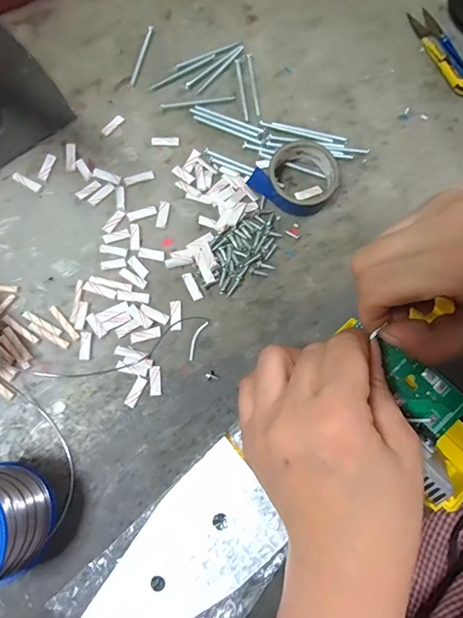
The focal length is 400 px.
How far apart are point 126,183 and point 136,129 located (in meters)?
0.052

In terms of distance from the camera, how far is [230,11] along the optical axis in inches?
14.34

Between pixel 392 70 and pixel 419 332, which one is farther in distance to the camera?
pixel 392 70

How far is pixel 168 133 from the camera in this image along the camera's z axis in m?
0.324

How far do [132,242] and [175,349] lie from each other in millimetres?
86

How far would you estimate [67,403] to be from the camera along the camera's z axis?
262mm

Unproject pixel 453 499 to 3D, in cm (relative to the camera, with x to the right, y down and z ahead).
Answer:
(12.9, 11.0, 23.1)

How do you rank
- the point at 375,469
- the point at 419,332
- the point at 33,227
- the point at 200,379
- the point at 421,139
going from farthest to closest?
the point at 421,139 > the point at 33,227 > the point at 200,379 > the point at 419,332 > the point at 375,469

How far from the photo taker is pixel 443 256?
16.9 cm

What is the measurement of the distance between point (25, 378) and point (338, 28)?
0.393m

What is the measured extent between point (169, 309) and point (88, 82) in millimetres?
214

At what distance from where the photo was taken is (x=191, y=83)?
0.336m

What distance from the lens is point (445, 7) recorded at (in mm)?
366

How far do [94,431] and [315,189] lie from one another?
23.7 centimetres

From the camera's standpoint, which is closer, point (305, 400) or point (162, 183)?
point (305, 400)

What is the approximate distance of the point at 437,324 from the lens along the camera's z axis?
0.640 ft

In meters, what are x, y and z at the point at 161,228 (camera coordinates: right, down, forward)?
(-0.052, -0.060, 0.299)

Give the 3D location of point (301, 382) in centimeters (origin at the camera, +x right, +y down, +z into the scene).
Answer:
(3.3, 3.5, 18.7)

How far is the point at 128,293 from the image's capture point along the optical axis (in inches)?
11.10

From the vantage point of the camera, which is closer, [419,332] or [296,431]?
[296,431]

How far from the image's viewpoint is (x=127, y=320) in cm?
27.5

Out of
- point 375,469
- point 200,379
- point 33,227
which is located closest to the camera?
point 375,469

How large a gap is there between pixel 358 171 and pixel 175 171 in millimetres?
146
